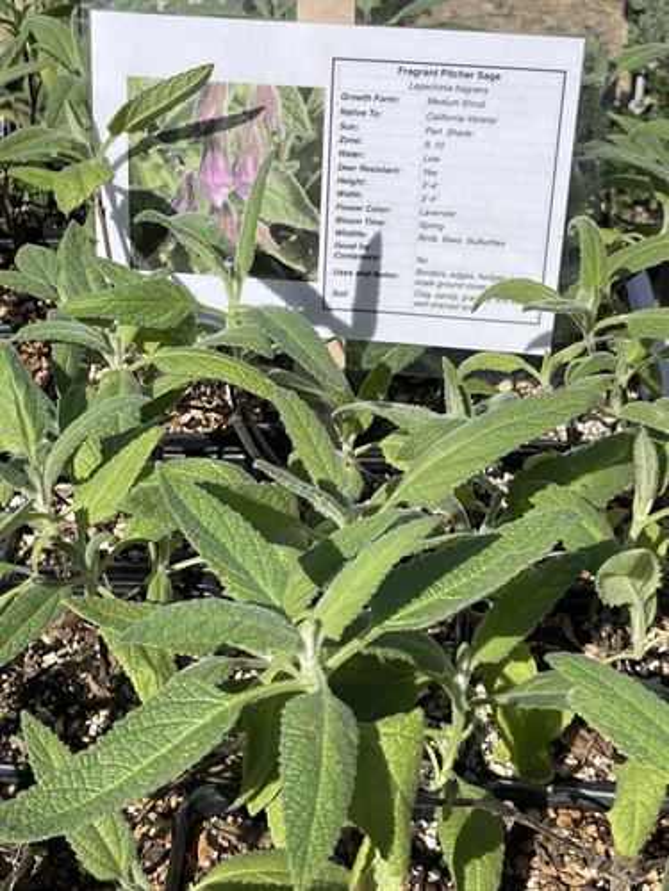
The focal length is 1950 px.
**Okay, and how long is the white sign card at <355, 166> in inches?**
About 8.2 inches, I think.

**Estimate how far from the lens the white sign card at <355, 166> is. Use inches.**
33.3 inches from the camera.

